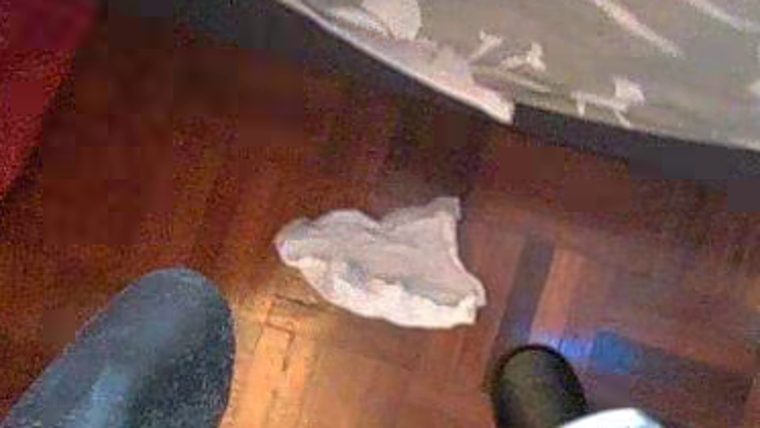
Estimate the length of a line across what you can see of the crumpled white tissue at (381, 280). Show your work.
Actual size: about 8.2 cm
Endpoints: (374, 218), (386, 321)
Apparent size = sqrt((386 - 374)^2 + (321 - 218)^2) = 104 px
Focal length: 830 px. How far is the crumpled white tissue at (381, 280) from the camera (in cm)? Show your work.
Depth = focal length * actual size / apparent size = 830 * 8.2 / 104 = 65.4 cm
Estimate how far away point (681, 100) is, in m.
0.388
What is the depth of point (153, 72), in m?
0.683
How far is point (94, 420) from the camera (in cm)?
6.6
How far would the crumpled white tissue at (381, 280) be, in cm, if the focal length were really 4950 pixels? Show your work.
Depth = focal length * actual size / apparent size = 4950 * 8.2 / 104 = 390.3 cm
